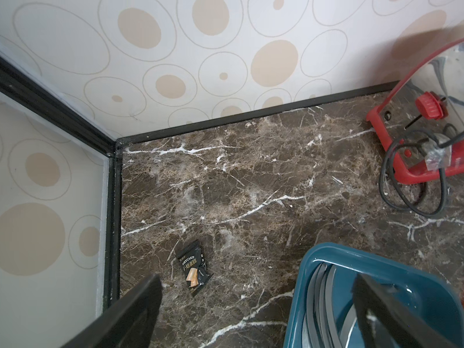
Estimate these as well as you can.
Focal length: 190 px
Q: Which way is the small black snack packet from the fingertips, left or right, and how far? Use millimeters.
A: left 124
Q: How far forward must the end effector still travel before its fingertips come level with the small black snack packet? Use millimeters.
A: 197
